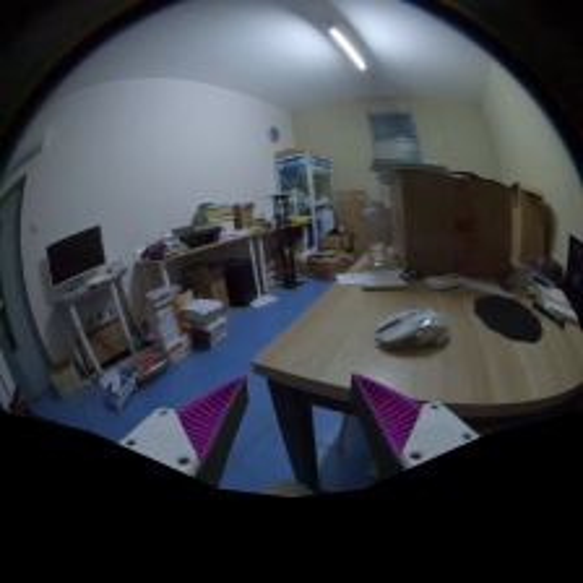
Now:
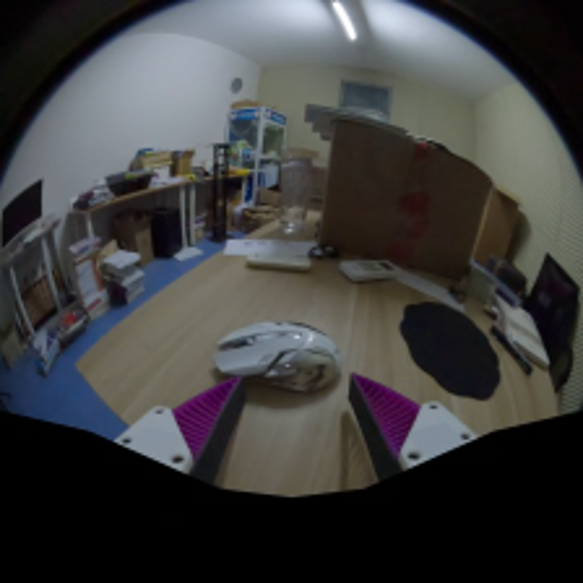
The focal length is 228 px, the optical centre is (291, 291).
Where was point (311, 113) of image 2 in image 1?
[376, 165]
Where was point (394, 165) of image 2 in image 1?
[446, 199]
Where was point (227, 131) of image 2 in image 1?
[278, 181]
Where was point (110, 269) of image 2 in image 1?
[191, 316]
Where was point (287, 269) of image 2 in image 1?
[391, 288]
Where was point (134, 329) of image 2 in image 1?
[301, 333]
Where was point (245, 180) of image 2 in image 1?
[306, 228]
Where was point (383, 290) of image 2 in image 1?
[458, 292]
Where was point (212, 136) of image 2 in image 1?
[264, 188]
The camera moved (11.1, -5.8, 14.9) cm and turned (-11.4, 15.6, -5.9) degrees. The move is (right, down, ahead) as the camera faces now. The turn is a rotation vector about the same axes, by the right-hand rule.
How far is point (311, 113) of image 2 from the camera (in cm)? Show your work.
Same point in image 1: (376, 165)
Lens distortion: too large to triangulate
Depth by eye ≈ 42.3 cm
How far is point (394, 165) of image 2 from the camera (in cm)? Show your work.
Same point in image 1: (446, 199)
Lens distortion: too large to triangulate
Depth by eye ≈ 39.7 cm
